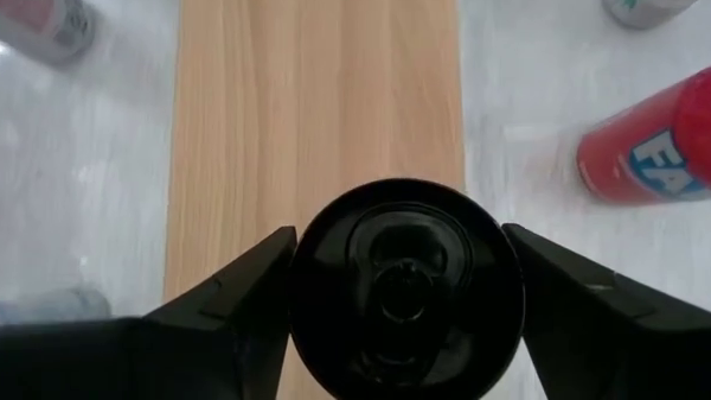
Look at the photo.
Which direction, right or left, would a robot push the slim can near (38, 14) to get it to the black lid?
right
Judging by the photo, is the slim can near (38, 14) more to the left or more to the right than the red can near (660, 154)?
left
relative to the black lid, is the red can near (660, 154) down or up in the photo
up
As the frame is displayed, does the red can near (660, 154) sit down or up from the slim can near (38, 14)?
down
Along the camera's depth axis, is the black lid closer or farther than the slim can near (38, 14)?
closer
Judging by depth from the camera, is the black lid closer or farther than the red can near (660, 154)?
closer
